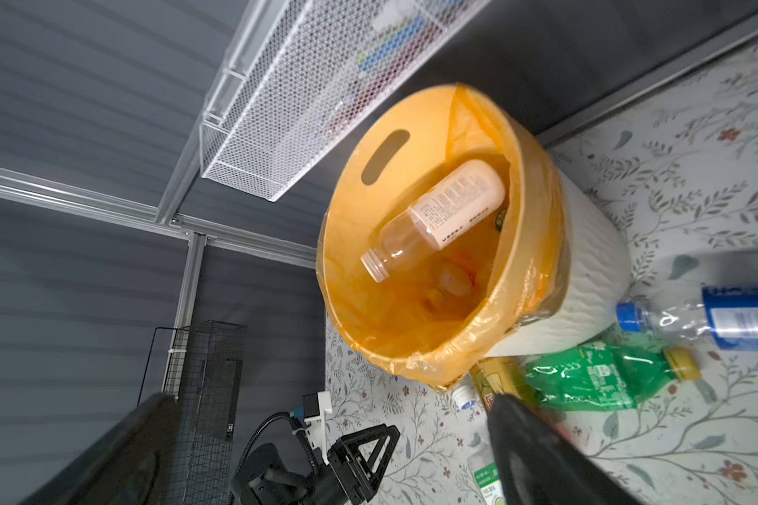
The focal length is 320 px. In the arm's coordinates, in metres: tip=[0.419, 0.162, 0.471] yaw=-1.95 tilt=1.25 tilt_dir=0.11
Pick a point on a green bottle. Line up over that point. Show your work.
Green bottle: pixel (594, 376)
Going straight down, the gripper lands at: (704, 417)
Error right in the image ~ -0.068 m
Error up in the image ~ 0.038 m
Image right, in the arm's axes = (cos(yaw), sin(yaw)) = (cos(-1.95), sin(-1.95)) = (-0.370, -0.929)
Image up, in the arm's axes = (-sin(yaw), cos(yaw)) = (0.929, -0.370)
Move = error right * image right + error up * image up = -0.068 * (-0.370, -0.929) + 0.038 * (0.929, -0.370) = (0.060, 0.049) m
Goal = tip + move = (0.419, 0.162) + (0.060, 0.049) = (0.479, 0.211) m
Distance to move = sqrt(0.060**2 + 0.049**2) = 0.077 m
Lined up to begin with (within 0.02 m)? 0.077 >= 0.02, so no
